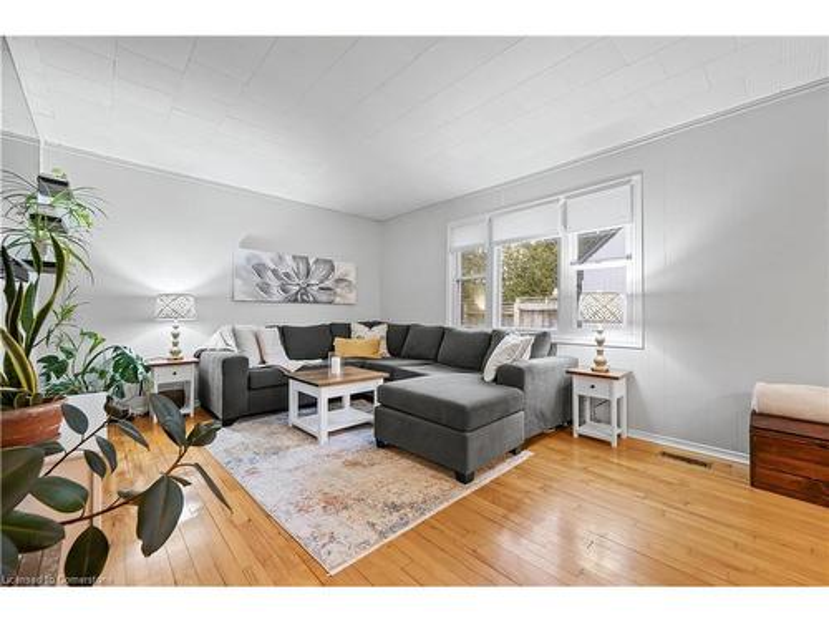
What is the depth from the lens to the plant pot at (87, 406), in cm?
142.9
